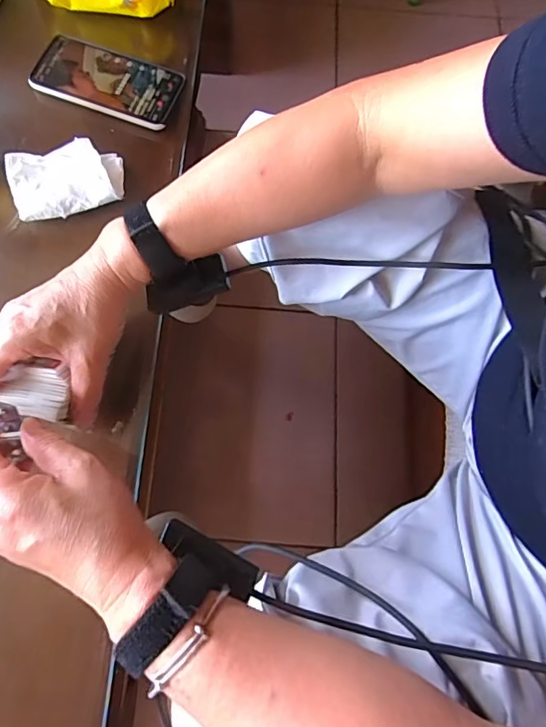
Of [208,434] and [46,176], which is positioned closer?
[46,176]

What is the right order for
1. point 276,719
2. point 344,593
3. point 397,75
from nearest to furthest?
point 276,719 → point 397,75 → point 344,593

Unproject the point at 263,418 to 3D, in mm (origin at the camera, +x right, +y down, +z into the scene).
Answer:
(-27, 115, 1175)

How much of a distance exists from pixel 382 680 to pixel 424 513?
208 mm

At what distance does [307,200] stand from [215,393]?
2.736ft

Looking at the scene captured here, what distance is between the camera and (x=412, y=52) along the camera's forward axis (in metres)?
1.173

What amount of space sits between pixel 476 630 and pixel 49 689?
0.308 m

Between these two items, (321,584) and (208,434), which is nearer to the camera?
(321,584)

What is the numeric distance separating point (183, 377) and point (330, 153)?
2.761 ft

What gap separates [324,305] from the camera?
17.62 inches

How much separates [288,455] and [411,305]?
77.7cm

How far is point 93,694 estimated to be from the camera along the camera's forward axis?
40.5 centimetres

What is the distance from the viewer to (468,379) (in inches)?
19.57

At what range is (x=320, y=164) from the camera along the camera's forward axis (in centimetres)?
31.8

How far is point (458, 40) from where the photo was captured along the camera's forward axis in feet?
3.881

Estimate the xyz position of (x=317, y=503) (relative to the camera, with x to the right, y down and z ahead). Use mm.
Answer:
(90, 296, 1167)

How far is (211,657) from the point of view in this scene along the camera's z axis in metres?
0.281

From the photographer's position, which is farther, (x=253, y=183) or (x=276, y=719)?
(x=253, y=183)

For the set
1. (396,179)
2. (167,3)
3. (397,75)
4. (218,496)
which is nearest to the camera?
(397,75)

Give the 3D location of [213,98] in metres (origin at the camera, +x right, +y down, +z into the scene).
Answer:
(-0.132, -0.591, 1.011)

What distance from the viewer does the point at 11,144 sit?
1.593 feet

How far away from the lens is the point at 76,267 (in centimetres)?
34.4

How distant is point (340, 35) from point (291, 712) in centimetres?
123.9
